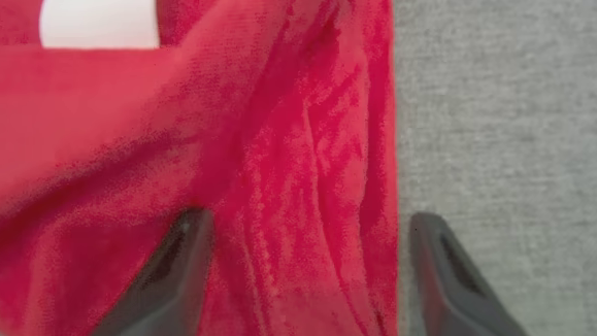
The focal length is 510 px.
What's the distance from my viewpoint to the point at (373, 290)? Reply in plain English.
9.9cm.
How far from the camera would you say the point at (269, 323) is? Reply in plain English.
Looks like 9.7cm.
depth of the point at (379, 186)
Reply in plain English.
It's 10.4cm away.
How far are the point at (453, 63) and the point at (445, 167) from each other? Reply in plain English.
~2.5cm
